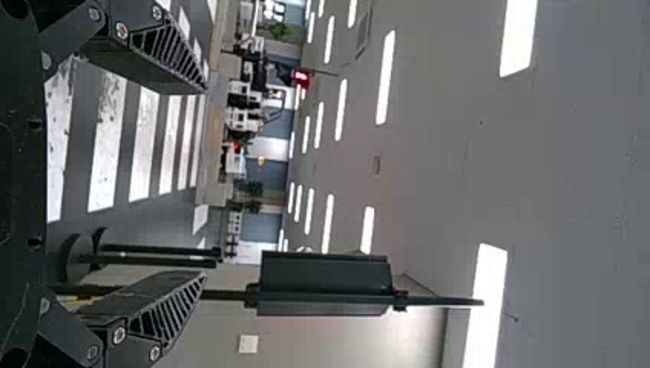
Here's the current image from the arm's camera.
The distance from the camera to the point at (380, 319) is 2.44 metres.
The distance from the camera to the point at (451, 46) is 2.94 metres.
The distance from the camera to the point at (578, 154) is 1.68 metres.
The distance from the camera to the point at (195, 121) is 5.46 metres.
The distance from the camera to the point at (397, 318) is 2.47 metres.
